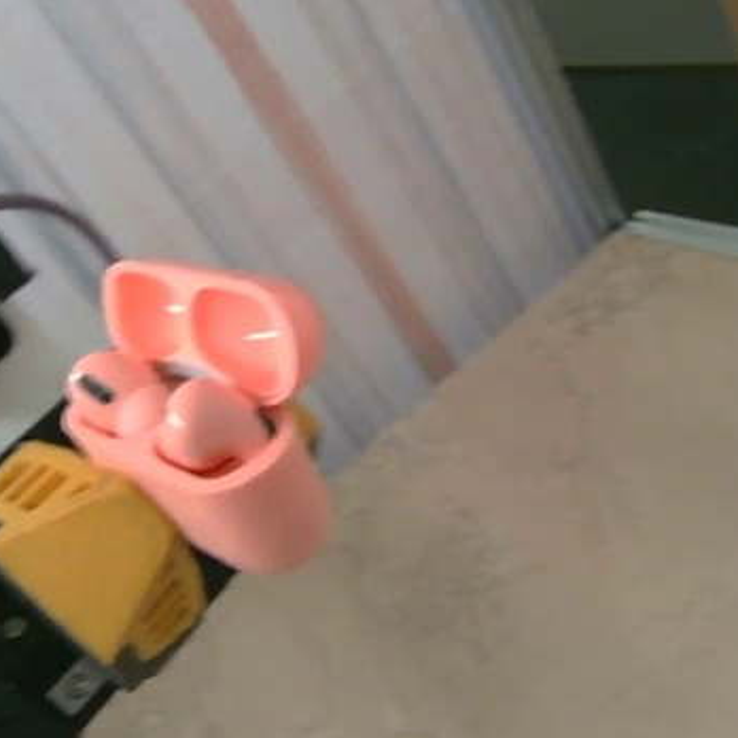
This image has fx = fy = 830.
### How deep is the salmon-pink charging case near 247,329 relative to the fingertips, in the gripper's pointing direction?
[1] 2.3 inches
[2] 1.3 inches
1

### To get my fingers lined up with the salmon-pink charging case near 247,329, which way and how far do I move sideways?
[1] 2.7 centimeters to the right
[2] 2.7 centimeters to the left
2

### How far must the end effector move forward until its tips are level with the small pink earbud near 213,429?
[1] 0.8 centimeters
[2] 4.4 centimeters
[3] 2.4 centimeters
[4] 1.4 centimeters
2

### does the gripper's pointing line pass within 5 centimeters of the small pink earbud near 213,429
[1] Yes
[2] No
1

